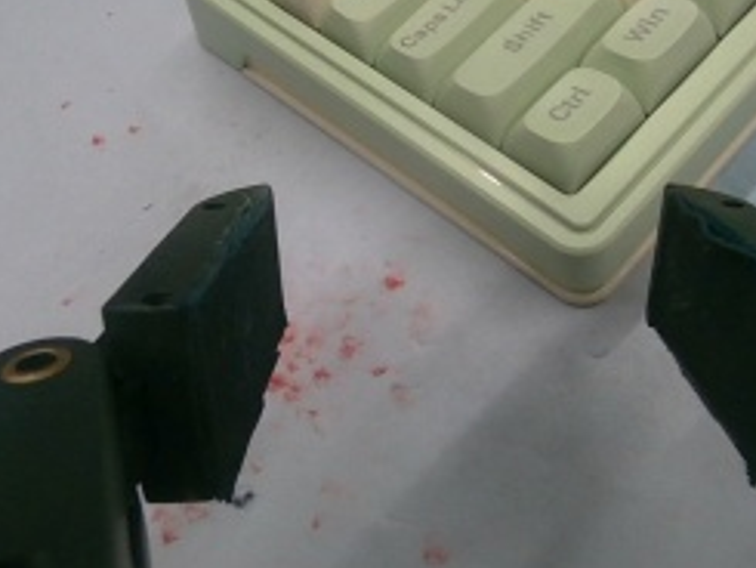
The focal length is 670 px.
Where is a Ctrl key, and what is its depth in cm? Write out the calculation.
Location: (566, 137)
Edges: (534, 173), (613, 82)
Apparent span = sqrt((613 - 534)**2 + (173 - 82)**2) = 121 px
Actual span ~ 2.2 cm
Depth = focal length * actual span / apparent span = 670 * 2.2 / 121 = 12.2 cm
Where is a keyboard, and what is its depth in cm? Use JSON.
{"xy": [547, 54], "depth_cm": 13.2}
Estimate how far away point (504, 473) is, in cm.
12.7
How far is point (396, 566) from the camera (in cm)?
12.4
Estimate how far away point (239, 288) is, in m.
0.09
